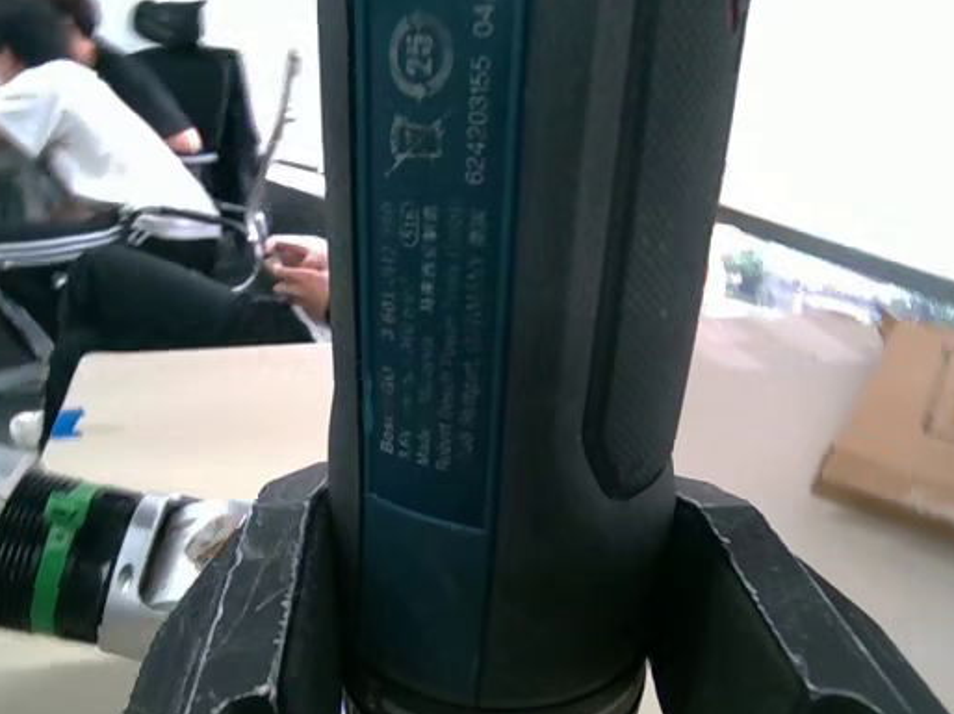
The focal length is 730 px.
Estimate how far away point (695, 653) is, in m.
0.074
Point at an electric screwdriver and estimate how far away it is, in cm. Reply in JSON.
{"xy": [529, 117], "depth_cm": 5.5}
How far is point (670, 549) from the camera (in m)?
0.080
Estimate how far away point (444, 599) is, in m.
0.069
